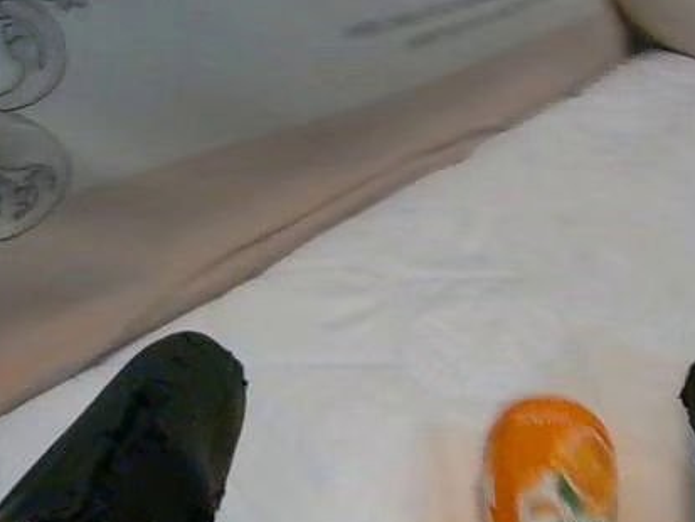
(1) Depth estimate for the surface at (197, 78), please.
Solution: I'd say 468 millimeters.
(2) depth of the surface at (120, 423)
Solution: Around 73 millimeters.
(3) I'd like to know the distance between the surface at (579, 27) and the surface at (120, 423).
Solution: About 938 millimeters, straight-line.
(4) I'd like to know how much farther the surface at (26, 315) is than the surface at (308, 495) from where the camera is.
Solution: Around 85 millimeters, I think.
